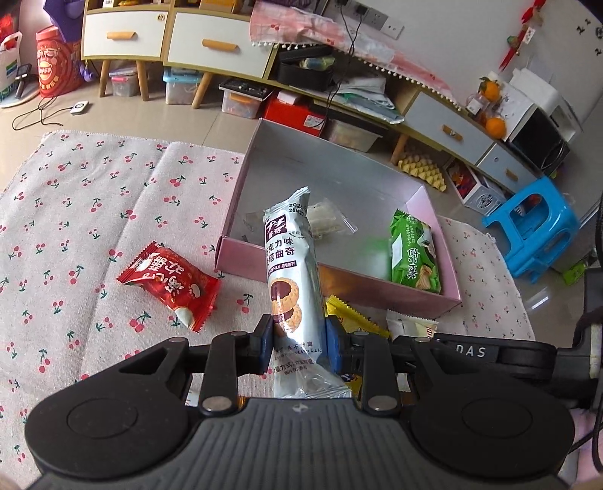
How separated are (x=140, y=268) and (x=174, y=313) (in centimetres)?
4.4

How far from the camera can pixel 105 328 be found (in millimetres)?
169

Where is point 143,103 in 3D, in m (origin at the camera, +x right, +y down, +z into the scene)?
(-0.611, -0.600, 0.859)

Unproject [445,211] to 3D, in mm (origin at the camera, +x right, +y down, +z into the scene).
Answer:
(660, -202, 1131)

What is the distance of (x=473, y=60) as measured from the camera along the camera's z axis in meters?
0.877

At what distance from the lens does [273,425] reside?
53 millimetres

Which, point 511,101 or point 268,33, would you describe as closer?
point 268,33

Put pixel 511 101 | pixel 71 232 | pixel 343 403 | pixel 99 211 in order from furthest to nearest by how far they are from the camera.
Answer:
pixel 511 101 → pixel 99 211 → pixel 71 232 → pixel 343 403

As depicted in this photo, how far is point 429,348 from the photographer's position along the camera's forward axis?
8.8 centimetres

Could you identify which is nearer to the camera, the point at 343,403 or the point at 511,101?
the point at 343,403

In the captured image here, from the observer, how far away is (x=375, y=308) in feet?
0.883

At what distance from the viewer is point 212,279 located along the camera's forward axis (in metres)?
0.213

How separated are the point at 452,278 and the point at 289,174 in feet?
0.748

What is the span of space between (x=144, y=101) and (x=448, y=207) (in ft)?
4.580

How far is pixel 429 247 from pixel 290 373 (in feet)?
0.753

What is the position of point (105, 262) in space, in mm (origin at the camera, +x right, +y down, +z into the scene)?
(-162, 5, 196)

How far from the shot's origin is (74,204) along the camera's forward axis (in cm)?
21.0

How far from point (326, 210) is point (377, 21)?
1114 millimetres

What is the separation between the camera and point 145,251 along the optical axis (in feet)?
0.680

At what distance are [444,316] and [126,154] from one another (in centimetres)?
42.4

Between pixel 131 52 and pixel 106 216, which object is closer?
pixel 106 216

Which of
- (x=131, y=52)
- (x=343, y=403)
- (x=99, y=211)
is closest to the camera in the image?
(x=343, y=403)

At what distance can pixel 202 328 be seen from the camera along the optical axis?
19.8cm
